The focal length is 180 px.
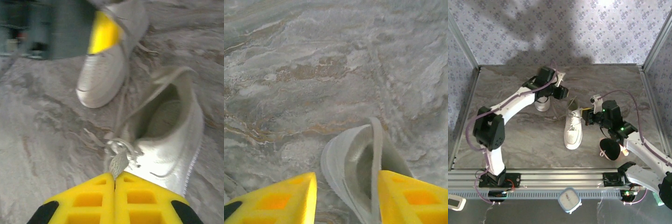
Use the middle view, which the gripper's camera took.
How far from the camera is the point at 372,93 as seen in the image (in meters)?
0.307

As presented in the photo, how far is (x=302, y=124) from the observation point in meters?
0.264

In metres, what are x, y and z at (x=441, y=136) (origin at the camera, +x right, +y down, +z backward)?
(0.185, 0.044, -0.313)

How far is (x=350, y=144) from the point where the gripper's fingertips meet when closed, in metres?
0.066

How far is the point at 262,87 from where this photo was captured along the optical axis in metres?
0.267

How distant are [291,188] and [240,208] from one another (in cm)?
1.9

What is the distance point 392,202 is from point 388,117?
24.4 centimetres

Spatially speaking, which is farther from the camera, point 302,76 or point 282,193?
point 302,76

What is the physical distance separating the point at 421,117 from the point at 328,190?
0.200 meters

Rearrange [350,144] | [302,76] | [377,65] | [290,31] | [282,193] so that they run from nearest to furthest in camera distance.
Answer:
[282,193]
[350,144]
[302,76]
[290,31]
[377,65]

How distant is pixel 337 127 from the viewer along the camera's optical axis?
275mm

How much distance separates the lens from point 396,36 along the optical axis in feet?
1.189

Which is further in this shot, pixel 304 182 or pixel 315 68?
pixel 315 68

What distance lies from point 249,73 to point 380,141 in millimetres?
213

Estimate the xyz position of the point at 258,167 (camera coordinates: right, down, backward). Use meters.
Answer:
(-0.098, 0.070, -0.234)

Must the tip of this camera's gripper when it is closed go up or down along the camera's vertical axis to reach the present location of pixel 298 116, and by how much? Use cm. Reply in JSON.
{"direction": "up", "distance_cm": 2.9}

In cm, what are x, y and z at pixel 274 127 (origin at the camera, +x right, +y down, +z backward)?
(-8.4, 2.1, -25.4)

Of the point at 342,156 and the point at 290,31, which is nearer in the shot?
the point at 342,156

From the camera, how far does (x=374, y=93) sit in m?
0.308

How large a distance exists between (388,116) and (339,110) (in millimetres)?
85

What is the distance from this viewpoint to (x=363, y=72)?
1.039 ft

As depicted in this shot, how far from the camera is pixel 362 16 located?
1.171ft

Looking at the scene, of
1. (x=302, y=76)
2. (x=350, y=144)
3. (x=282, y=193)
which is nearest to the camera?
(x=282, y=193)

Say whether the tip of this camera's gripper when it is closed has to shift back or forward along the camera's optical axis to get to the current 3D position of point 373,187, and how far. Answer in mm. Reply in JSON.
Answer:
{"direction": "forward", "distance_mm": 68}

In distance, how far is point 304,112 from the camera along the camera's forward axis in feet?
0.886

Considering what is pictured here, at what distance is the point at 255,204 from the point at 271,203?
1.1 cm

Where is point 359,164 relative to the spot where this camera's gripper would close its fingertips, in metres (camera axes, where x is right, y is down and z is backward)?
(0.016, 0.013, -0.074)
